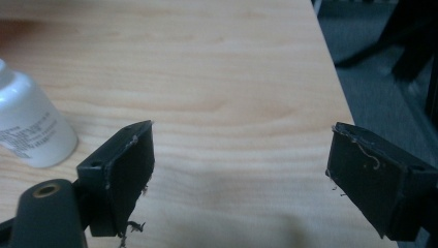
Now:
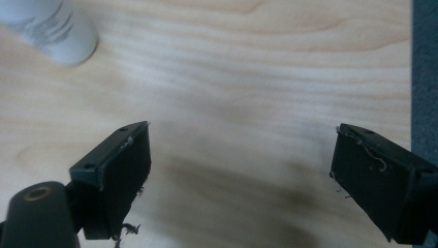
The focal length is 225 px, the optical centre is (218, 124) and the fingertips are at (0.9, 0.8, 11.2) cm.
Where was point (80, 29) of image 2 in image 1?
[62, 134]
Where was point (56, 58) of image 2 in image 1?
[32, 162]
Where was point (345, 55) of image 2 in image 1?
[302, 136]
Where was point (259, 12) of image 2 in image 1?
[224, 109]
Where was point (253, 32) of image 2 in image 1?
[220, 125]
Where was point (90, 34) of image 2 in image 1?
[71, 139]
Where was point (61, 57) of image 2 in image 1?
[37, 161]
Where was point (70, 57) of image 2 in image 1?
[47, 161]
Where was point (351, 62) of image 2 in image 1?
[309, 141]
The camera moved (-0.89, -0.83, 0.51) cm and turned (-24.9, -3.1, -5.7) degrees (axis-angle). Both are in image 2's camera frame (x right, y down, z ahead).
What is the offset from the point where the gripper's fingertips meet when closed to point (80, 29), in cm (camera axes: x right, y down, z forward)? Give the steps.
In image 1: (62, 134)
Lens distortion: small, but the parallax is too slight for a reliable depth
Depth ~ 11.7 cm
Right of the camera = (x - centre x) * depth / focal length = (80 - 218) * 11.7 / 225 = -7.2 cm
Down from the camera = (y - centre y) * depth / focal length = (29 - 124) * 11.7 / 225 = -4.9 cm
Offset = (right, down, depth) - fingertips = (-7.2, -4.9, 11.7) - (0.9, 0.8, 11.2) = (-8.1, -5.7, 0.5) cm
Between the fingers? no
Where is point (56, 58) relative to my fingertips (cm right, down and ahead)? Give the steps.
In image 1: (32, 162)
Lens distortion: small
Corrected for the turn = (32, 162) rotated by (24.9, 3.1, 5.7) degrees = (47, 45)
Shift in y = 45 - 58 = -13 px
Pixels from centre = 45 - 124 = -79 px
Depth = (focal length * move down - pixels from centre * move ahead) / shift = (225 * (-0.83) - (-79) * 0.51) / (-13) = (-186.75 - (-40.29)) / (-13) = -146.46 / (-13) = 11.3 cm
Right of the camera = (x - centre x) * depth / focal length = (56 - 218) * 11.3 / 225 = -8.1 cm
Down from the camera = (y - centre y) * depth / focal length = (58 - 124) * 11.3 / 225 = -3.3 cm
Offset = (right, down, depth) - fingertips = (-8.1, -3.3, 11.3) - (0.9, 0.8, 11.2) = (-9.0, -4.1, 0.1) cm
Between the fingers? no
